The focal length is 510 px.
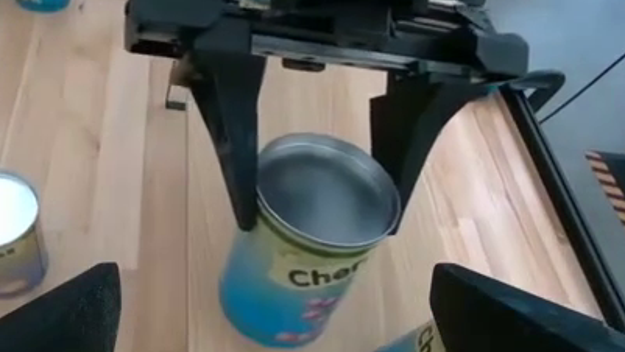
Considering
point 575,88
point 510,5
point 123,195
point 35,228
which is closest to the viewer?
point 35,228

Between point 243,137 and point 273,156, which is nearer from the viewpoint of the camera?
point 243,137

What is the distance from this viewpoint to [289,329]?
0.864 ft

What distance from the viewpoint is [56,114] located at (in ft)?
1.667

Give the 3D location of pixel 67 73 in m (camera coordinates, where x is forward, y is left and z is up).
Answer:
(0.544, 0.277, 0.116)

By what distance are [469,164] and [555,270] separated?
16.2 cm

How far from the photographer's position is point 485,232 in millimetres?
637

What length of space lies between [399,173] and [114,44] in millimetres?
474

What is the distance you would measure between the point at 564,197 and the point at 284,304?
56.1cm

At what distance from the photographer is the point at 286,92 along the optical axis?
1.422ft

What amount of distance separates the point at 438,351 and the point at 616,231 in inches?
83.31

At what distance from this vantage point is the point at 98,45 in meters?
0.583

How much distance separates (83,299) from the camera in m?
0.080

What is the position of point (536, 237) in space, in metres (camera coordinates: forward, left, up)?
(0.661, -0.269, -0.076)

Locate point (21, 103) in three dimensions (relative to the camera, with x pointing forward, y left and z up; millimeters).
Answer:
(499, 308, 77)

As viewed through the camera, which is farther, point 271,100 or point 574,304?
point 574,304

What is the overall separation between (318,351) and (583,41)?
3174mm

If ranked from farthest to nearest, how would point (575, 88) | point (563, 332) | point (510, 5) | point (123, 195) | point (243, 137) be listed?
point (510, 5)
point (575, 88)
point (123, 195)
point (243, 137)
point (563, 332)

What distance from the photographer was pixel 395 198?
0.238 metres

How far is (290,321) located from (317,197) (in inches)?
2.84

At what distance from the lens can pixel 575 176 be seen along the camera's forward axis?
7.198ft

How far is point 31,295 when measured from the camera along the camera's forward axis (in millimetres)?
399

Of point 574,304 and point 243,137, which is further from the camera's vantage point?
point 574,304
